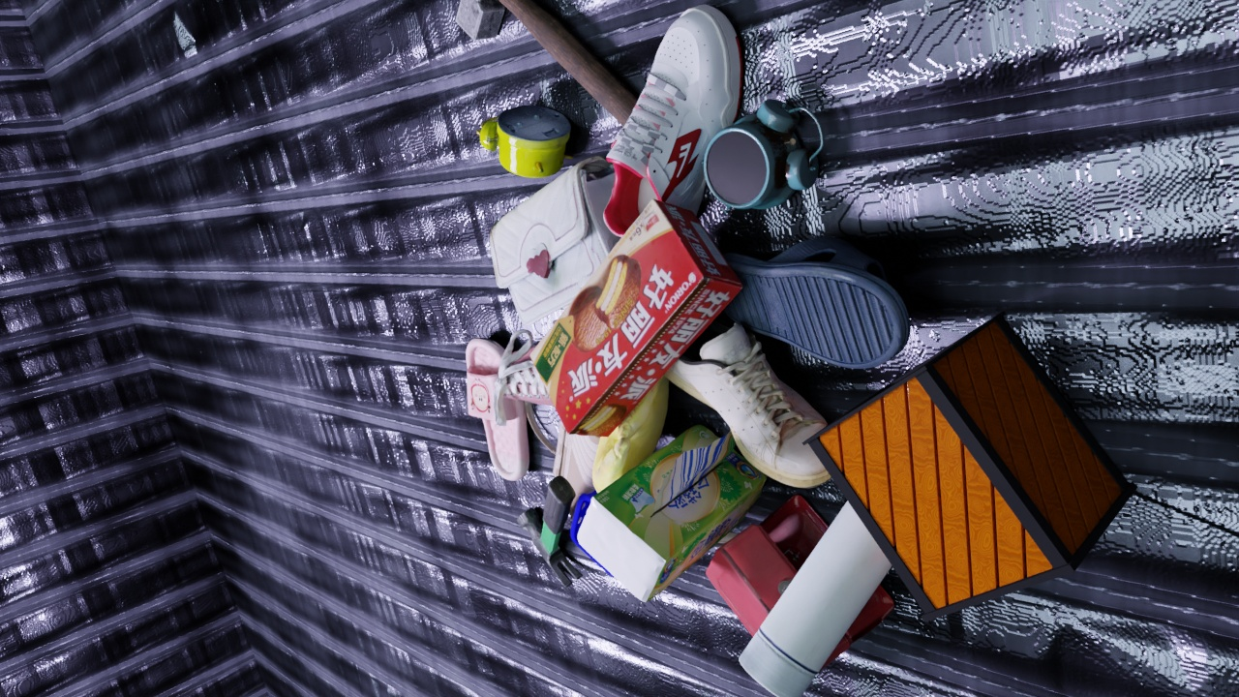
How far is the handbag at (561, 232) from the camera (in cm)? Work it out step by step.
Edge pixels: (492, 267), (614, 178)
Actual size across the view: about 17.3 cm
Size in the image = sqrt((614 - 492)^2 + (267 - 178)^2) = 151 px
Focal length: about 890 px
Distance from the camera = focal length * actual size / size in the image = 890 * 17.3 / 151 = 102.0 cm
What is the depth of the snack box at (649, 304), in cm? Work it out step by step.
Edge pixels: (707, 234), (553, 404)
Actual size across the view: about 23.3 cm
Size in the image = sqrt((707 - 553)^2 + (404 - 234)^2) = 229 px
Distance from the camera = focal length * actual size / size in the image = 890 * 23.3 / 229 = 90.6 cm
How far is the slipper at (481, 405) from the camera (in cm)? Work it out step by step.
Edge pixels: (471, 339), (520, 479)
Actual size across the view: about 21.3 cm
Size in the image = sqrt((520 - 471)^2 + (479 - 339)^2) = 148 px
Distance from the camera = focal length * actual size / size in the image = 890 * 21.3 / 148 = 128.1 cm
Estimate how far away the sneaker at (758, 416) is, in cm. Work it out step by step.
Edge pixels: (700, 347), (828, 479)
Actual size across the view: about 18.2 cm
Size in the image = sqrt((828 - 700)^2 + (479 - 347)^2) = 184 px
Distance from the camera = focal length * actual size / size in the image = 890 * 18.2 / 184 = 88.0 cm
